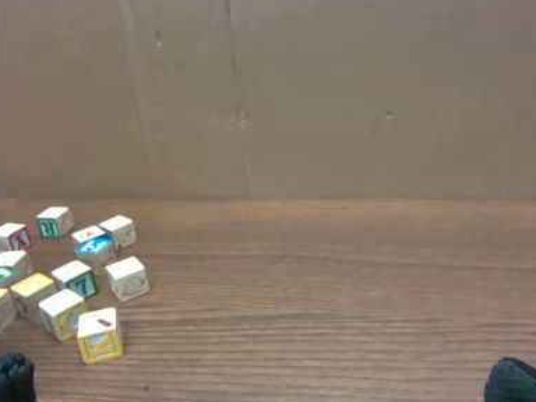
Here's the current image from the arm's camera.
**Question:** From the jaws, how far left or right is the yellow-faced cube at (x=99, y=338) in centimetres?
**Answer:** Roughly 13.9 centimeters to the left for the yellow-faced cube at (x=99, y=338).

**Question:** The butterfly cube at (x=127, y=275) on the left side of the tool?
**Answer:** yes

**Question:** In which direction and by how much should the end effector translate sideways to align with the blue-faced cube at (x=74, y=277) in centimetres?
**Answer:** About 19.3 centimeters to the left.

**Question:** The butterfly cube at (x=127, y=275): still ahead of the fingertips after they advance 70 centimeters in the direction they face?
**Answer:** no

